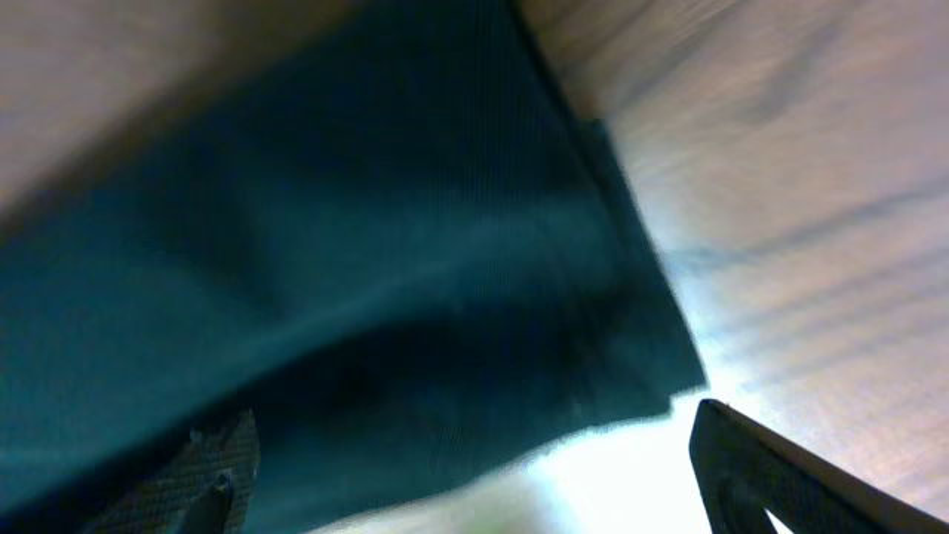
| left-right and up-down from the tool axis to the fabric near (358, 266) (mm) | left by 28 / up by 22 |
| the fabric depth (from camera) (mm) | 118 |
